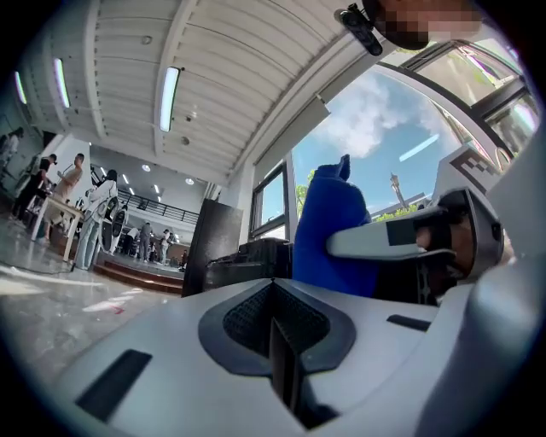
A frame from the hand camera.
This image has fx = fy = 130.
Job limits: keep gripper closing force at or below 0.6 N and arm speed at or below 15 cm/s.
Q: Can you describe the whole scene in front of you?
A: A pale gripper with dark pads fills the bottom of the view, and a second pale gripping device on the right is beside something blue and soft-looking. Behind them are windows showing a bright, partly cloudy sky. On the left, several people stand around a spacious hall with a ribbed white ceiling and strip lights.
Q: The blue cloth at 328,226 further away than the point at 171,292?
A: no
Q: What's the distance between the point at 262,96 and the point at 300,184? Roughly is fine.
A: about 166 cm
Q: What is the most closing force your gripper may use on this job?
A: The gripper may close with at most 0.6 N of force.
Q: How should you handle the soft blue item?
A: Pinch it gently and lift it slowly
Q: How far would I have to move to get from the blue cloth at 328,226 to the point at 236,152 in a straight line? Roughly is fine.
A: about 311 cm
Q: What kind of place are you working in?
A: A large, bright indoor hall
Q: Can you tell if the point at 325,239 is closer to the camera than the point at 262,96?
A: yes
